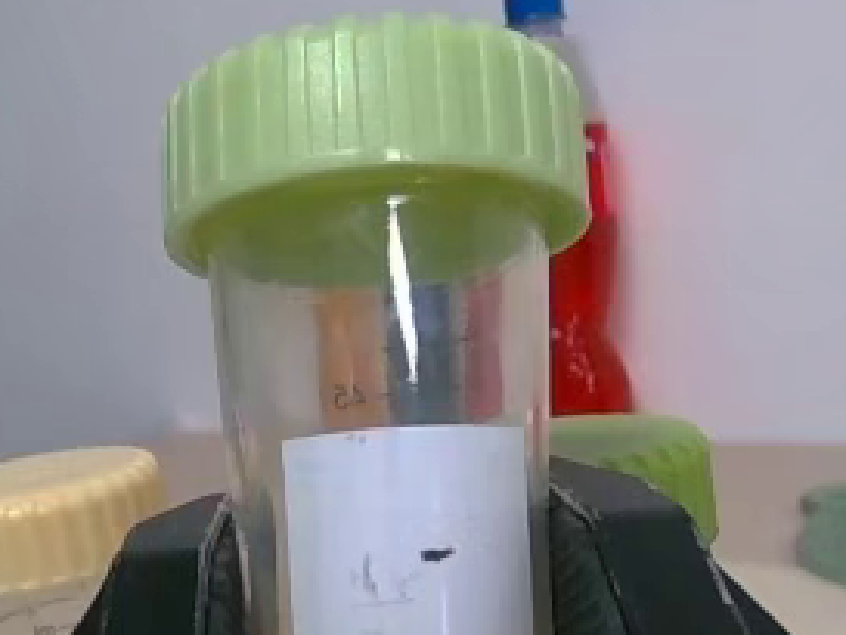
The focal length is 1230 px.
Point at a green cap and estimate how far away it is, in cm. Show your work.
Position in the image: (435, 100)
Edge pixels: (169, 151), (580, 126)
Size in pixels = √((580 - 169)² + (151 - 126)²) = 412 px
Physical size ≈ 2.8 cm
Depth = focal length · physical size / size in pixels = 1230 · 2.8 / 412 = 8.4 cm
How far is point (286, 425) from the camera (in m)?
0.084
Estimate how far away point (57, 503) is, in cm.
14.8
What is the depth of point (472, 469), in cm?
8.2
